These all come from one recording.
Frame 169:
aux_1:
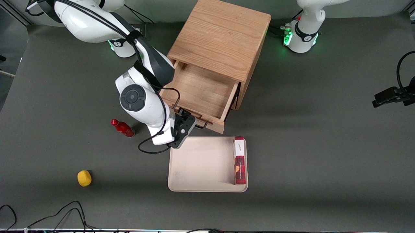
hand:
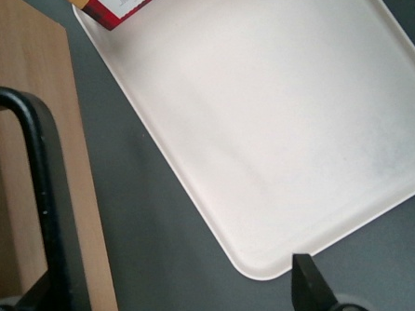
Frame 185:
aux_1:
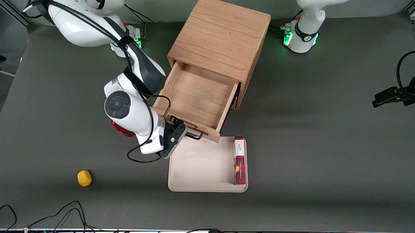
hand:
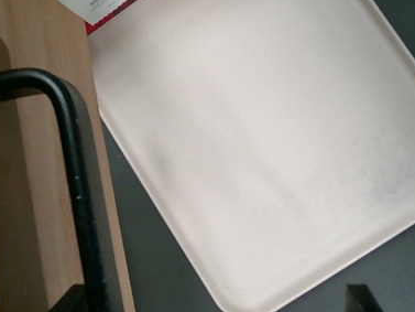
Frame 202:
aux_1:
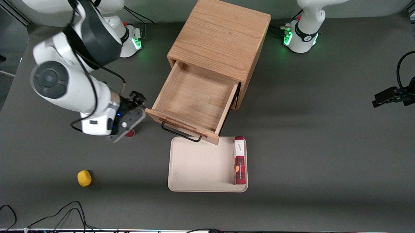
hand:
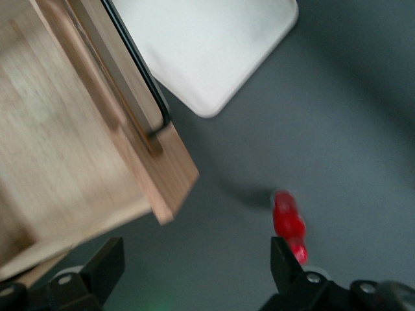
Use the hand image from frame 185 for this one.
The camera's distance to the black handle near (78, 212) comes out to 13.8 cm.
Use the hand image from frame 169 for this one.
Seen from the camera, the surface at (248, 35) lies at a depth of 37.0 cm.
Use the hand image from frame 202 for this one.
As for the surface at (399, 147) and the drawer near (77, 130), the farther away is the surface at (399, 147).
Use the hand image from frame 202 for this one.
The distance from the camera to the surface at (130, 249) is 62.1 cm.
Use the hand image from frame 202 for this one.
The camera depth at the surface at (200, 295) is 62.8 cm.
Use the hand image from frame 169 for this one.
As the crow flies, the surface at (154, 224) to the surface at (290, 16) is 26.4 cm.
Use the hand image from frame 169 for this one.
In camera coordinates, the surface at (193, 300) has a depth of 39.5 cm.
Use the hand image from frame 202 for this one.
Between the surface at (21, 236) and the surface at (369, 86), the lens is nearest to the surface at (21, 236).
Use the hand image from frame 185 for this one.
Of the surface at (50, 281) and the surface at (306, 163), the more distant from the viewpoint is the surface at (306, 163).
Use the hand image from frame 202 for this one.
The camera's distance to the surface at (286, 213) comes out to 43.1 cm.
